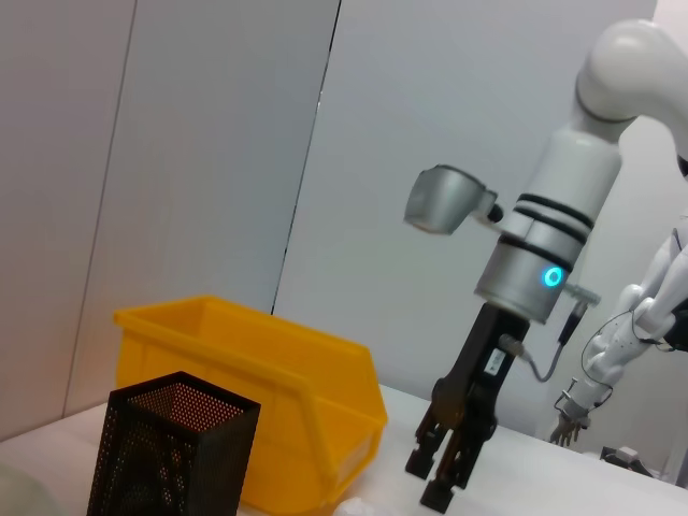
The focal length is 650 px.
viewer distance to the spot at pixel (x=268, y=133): 82.0 cm.
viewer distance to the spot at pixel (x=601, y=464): 79.3 cm.
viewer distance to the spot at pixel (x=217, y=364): 51.3 cm.
